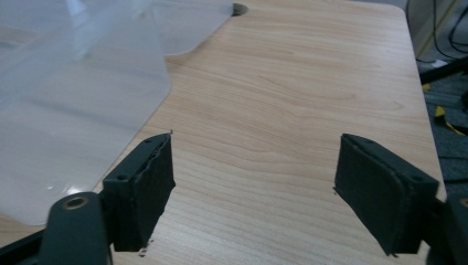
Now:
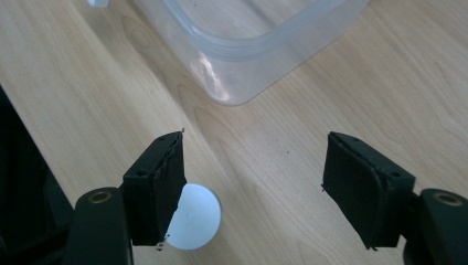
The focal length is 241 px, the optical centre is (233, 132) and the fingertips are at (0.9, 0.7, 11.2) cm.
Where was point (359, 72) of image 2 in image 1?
[198, 113]
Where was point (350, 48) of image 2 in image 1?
[181, 99]
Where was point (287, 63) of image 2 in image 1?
[121, 141]
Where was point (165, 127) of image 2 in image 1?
out of view
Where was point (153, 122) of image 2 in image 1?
out of view
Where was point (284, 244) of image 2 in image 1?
out of view
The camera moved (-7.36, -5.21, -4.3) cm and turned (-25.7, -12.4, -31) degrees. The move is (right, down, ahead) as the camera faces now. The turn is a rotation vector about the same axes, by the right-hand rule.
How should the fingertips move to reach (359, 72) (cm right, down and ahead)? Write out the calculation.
In image 1: (198, 113)
Lens distortion: small
Without the rotation = (198, 113) rotated by (25.7, 12.4, 31) degrees = (297, -6)
Shift in y = -6 − 72 = -78 px
Pixels from centre = -6 − 132 = -138 px
Depth = (focal length × move down − pixels from centre × move ahead) / shift = (241 × (-5.21) − (-138) × (-4.3)) / (-78) = (-1255.61 − 593.4) / (-78) = -1849.01 / (-78) = 23.7 cm
Right of the camera = (x − centre x) × depth / focal length = (359 − 233) × 23.7 / 241 = 12.4 cm
Down from the camera = (y − centre y) × depth / focal length = (72 − 132) × 23.7 / 241 = -5.9 cm
From the fingertips = (right, down, depth) − fingertips = (12.4, -5.9, 23.7) − (0.9, 0.7, 11.2) = (11.5, -6.6, 12.5) cm
Would closing now pinch that exact spot? no
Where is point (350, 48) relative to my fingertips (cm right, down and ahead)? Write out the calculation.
In image 1: (181, 99)
Lens distortion: small
Without the rotation = (181, 99) rotated by (25.7, 12.4, 31) degrees = (289, -34)
Shift in y = -34 − 48 = -82 px
Pixels from centre = -34 − 132 = -166 px
Depth = (focal length × move down − pixels from centre × move ahead) / shift = (241 × (-5.21) − (-166) × (-4.3)) / (-82) = (-1255.61 − 713.8) / (-82) = -1969.41 / (-82) = 24.0 cm
Right of the camera ≈ 11.8 cm
Down from the camera ≈ -8.5 cm
From the fingertips = (right, down, depth) − fingertips = (11.8, -8.5, 24.0) − (0.9, 0.7, 11.2) = (10.9, -9.2, 12.8) cm
Would closing now pinch that exact spot? no
